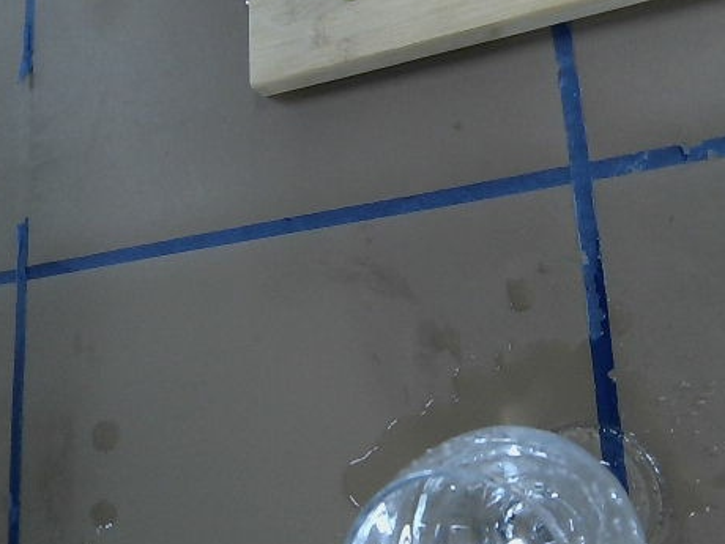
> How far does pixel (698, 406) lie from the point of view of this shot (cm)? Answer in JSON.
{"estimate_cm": 33.0}
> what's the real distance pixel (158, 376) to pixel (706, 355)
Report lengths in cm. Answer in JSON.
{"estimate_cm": 32.3}
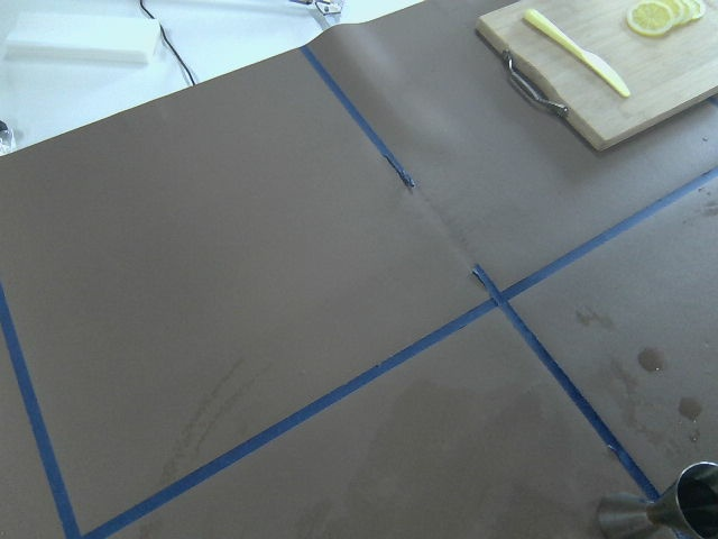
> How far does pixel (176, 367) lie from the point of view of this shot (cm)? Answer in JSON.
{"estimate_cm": 45.6}
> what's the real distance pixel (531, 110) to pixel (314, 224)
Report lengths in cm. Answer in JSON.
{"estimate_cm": 29.9}
